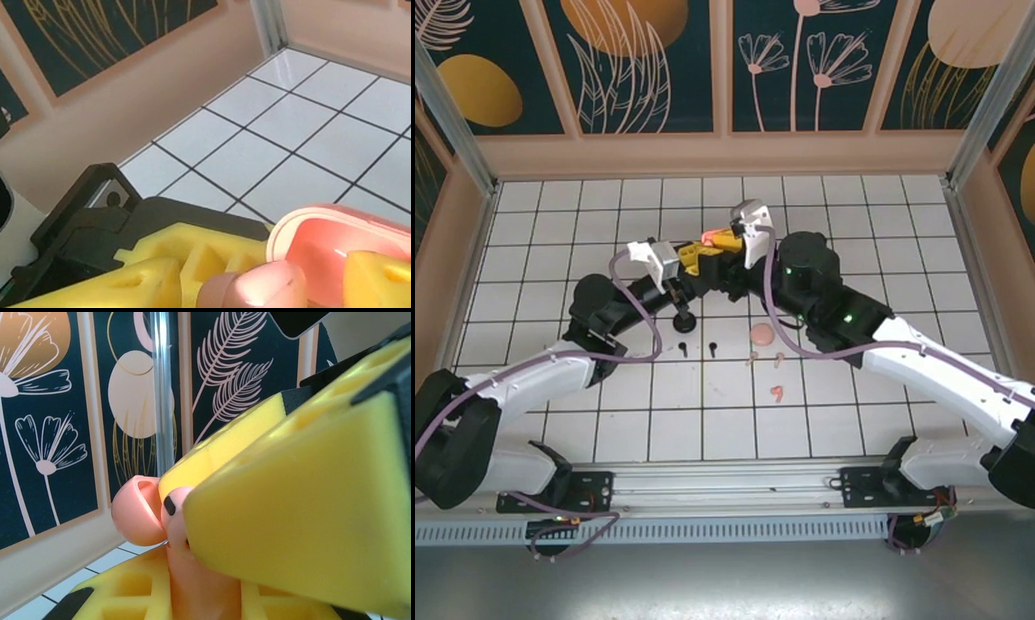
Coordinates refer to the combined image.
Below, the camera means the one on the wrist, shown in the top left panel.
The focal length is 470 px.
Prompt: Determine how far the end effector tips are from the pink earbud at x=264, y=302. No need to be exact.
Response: 12 millimeters

